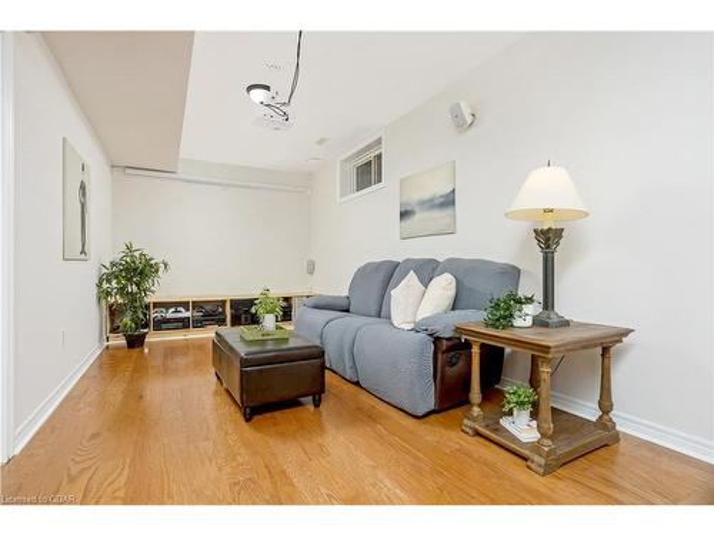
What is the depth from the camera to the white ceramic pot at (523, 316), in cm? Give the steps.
Opposite edges: (524, 304), (524, 327)
Physical size across the view ≈ 12.0 cm
Apparent size = 327 - 304 = 23 px
Focal length ≈ 370 px
Depth = focal length · physical size / apparent size = 370 · 12.0 / 23 = 193.0 cm
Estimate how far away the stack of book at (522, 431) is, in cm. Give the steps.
Opposite edges: (500, 424), (537, 429)
Physical size across the view ≈ 18.5 cm
Apparent size = √((537 - 500)² + (429 - 424)²) = 37 px
Depth = focal length · physical size / apparent size = 370 · 18.5 / 37 = 185.0 cm
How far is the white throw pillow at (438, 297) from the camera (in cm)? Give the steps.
Opposite edges: (453, 276), (416, 322)
Physical size across the view ≈ 40.3 cm
Apparent size = √((453 - 416)² + (322 - 276)²) = 59 px
Depth = focal length · physical size / apparent size = 370 · 40.3 / 59 = 252.7 cm
